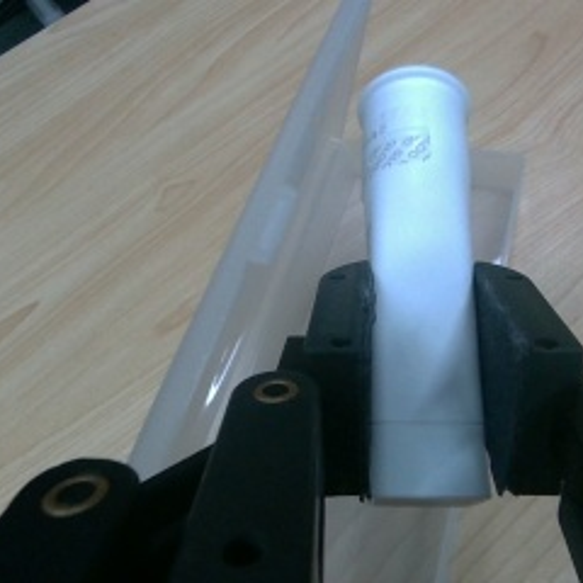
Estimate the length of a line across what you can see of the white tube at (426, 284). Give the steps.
True size ~ 1.8 cm
Edge pixels: (374, 286), (472, 284)
Size in pixels = sqrt((472 - 374)**2 + (286 - 284)**2) = 98 px
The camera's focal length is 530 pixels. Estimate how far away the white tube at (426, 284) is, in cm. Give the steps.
Distance = focal length * true size / size in pixels = 530 * 1.8 / 98 = 9.7 cm
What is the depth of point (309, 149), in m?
0.12
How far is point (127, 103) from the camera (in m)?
0.28
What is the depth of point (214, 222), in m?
0.23
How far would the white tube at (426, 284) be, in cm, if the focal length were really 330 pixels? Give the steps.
Distance = focal length * true size / size in pixels = 330 * 1.8 / 98 = 6.1 cm
